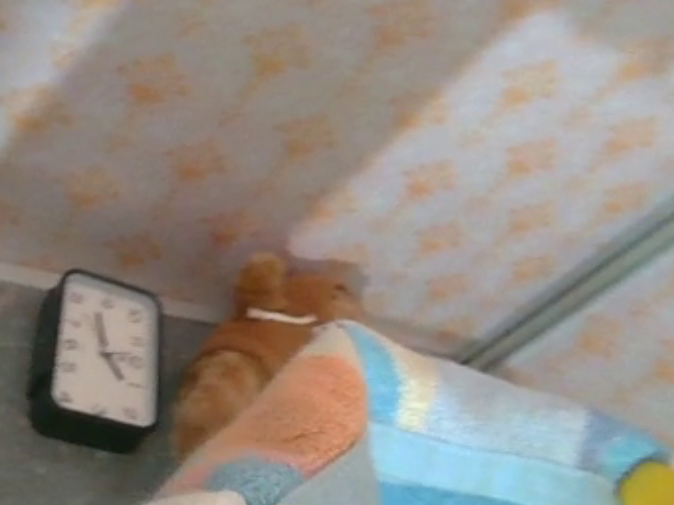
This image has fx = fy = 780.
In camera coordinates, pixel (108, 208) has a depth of 0.670 m.
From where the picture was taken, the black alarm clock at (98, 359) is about 0.629 m away.
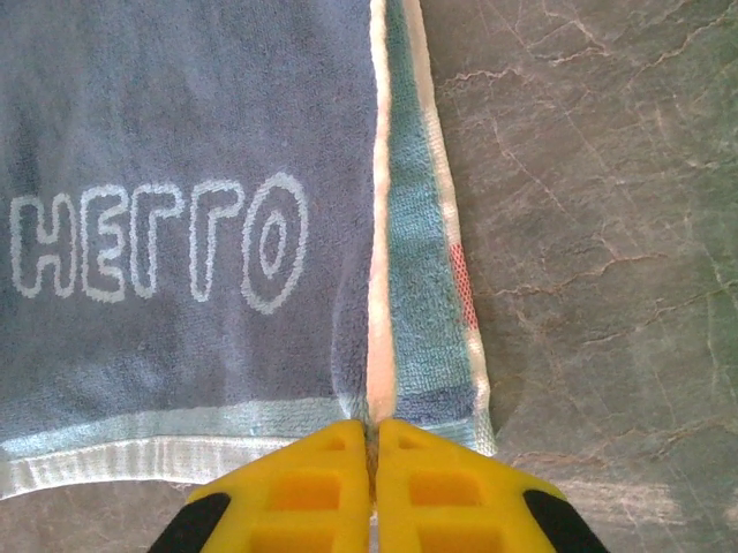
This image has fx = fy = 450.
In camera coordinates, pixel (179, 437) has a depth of 0.180 m.
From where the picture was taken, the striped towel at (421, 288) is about 0.145 m away.
